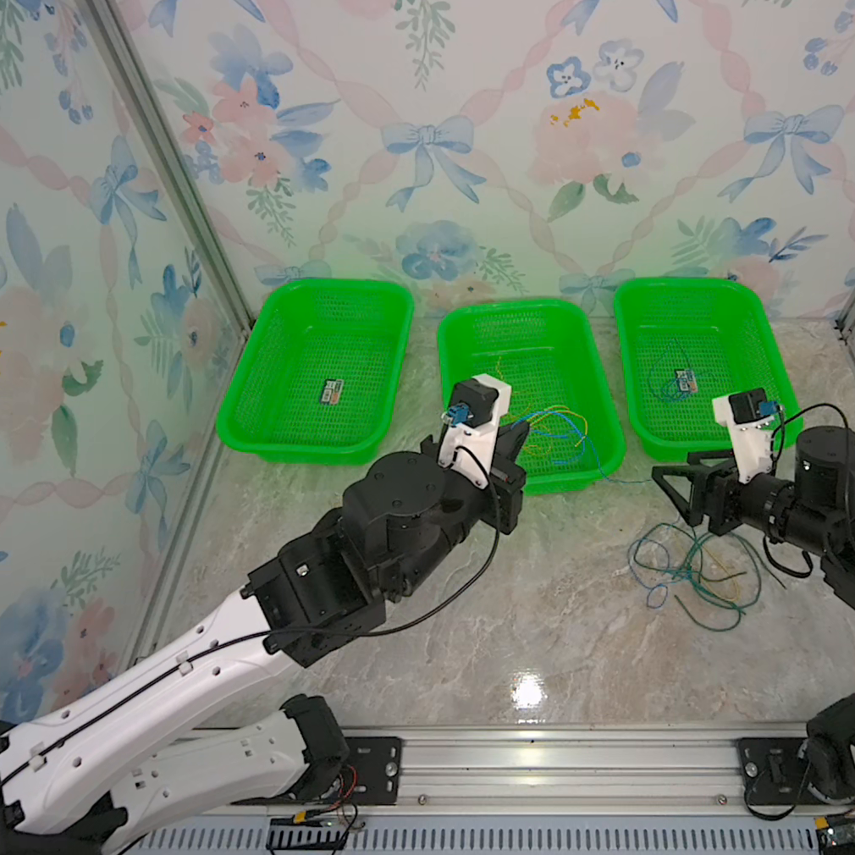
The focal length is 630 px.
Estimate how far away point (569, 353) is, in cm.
117.0
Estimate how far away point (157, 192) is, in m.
0.991
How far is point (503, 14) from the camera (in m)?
0.847
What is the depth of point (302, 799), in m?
0.663
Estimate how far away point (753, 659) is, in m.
0.843
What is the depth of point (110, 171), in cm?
86.5
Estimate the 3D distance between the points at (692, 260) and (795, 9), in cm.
41.8
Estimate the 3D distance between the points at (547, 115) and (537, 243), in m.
0.236
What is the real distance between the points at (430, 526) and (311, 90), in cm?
74.1
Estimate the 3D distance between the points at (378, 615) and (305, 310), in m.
0.808
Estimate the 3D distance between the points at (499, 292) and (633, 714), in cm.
75.5
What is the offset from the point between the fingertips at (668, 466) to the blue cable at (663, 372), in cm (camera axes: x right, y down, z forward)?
9.5, -11.8, 41.7
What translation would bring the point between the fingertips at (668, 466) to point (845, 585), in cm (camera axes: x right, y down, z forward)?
10.1, 7.7, -19.9
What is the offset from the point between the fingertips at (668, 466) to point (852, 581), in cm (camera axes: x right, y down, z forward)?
10.3, 7.1, -20.6
